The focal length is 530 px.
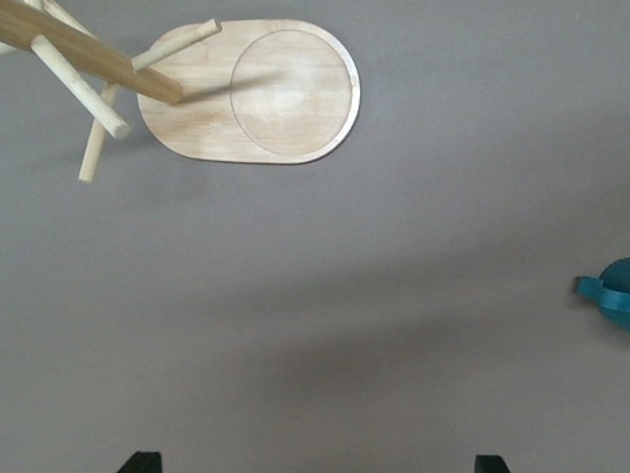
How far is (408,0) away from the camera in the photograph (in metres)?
0.51

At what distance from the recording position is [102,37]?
0.54 meters

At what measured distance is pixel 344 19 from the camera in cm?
51.9

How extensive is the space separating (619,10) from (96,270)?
23.03 inches

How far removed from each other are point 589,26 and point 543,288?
262 mm

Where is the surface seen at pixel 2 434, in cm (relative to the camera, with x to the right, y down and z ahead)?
(-34.6, 22.0, 59.7)

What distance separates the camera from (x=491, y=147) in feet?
1.72

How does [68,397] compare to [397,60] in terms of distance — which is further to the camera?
[68,397]

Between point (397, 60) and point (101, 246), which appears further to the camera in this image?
point (101, 246)

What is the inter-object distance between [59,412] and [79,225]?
210mm

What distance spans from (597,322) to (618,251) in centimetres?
7.8

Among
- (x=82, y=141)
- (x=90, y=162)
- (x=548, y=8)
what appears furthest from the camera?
(x=82, y=141)

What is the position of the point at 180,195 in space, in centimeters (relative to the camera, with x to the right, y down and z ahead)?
(-13.5, -4.1, 55.1)

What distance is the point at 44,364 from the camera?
1.915 ft

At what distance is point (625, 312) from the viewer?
459 mm

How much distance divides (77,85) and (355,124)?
0.30 meters

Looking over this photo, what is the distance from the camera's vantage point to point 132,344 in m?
0.57

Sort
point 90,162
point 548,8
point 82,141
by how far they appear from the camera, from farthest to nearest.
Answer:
point 82,141
point 548,8
point 90,162

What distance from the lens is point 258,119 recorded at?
530 mm

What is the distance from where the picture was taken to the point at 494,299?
0.54 meters

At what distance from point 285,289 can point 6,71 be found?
0.35 meters

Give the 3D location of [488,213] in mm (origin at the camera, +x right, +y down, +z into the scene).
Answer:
(178, -24, 530)

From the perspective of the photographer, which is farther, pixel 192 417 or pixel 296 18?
pixel 192 417
